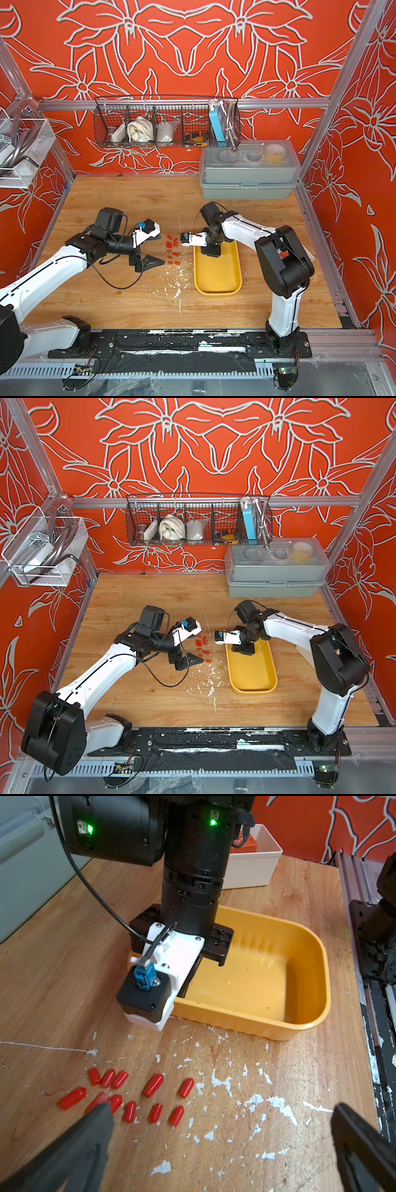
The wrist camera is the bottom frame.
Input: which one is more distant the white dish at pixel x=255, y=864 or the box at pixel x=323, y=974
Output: The white dish
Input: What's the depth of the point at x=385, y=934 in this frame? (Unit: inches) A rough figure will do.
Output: 14 inches
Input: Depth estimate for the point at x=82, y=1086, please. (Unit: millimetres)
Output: 260 millimetres
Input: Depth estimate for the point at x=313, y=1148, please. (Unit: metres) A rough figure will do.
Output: 0.23 metres
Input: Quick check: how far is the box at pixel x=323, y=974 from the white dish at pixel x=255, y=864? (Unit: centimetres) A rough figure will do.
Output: 27 centimetres
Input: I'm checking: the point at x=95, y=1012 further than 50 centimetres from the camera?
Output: No
